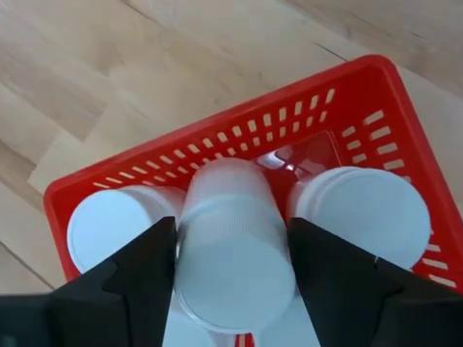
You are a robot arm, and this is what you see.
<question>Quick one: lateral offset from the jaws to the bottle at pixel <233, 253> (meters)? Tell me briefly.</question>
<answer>Estimate: 0.002 m to the left.</answer>
